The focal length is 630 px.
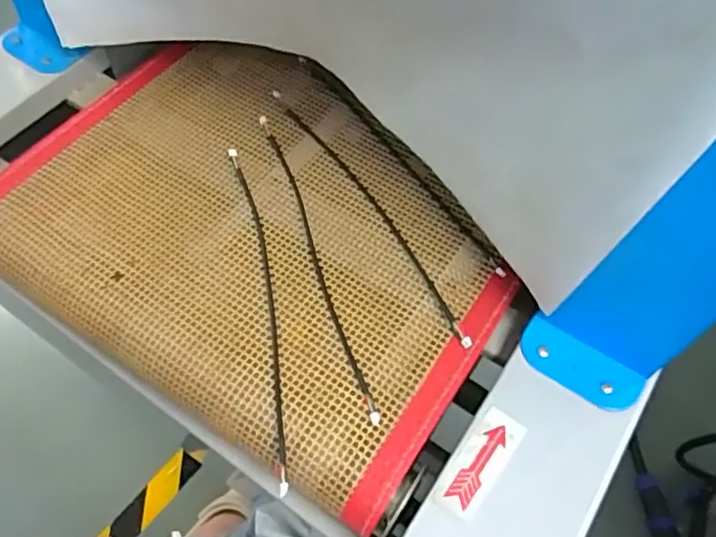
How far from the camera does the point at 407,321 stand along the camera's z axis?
1.459 feet

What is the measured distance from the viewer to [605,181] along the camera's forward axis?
32.8 centimetres

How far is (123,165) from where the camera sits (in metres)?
0.514

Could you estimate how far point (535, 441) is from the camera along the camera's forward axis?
1.283 ft

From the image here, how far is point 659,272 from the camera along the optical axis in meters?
0.346

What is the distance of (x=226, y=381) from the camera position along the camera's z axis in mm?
413

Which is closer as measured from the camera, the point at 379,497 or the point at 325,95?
the point at 379,497

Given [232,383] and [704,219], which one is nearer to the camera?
[704,219]

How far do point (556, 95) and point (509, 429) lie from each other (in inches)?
7.85

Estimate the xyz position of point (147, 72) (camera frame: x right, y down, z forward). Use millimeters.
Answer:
(-198, -184, 576)

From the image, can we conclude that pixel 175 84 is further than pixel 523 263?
Yes

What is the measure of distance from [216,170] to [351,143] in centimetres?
12.1

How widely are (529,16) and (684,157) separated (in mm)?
97

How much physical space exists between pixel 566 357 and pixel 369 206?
18.7cm

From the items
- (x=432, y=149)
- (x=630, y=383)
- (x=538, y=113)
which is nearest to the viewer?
(x=538, y=113)

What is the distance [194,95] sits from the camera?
56.0 cm

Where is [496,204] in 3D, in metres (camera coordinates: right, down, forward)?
(0.092, -0.043, 0.423)

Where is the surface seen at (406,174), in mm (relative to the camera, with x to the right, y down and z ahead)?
(41, -79, 529)

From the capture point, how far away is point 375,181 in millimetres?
524

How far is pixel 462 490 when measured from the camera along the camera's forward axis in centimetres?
37.2

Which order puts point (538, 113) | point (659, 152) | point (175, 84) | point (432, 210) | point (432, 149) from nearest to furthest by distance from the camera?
point (659, 152) → point (538, 113) → point (432, 149) → point (432, 210) → point (175, 84)

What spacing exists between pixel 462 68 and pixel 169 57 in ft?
1.047

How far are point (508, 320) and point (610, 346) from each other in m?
0.076
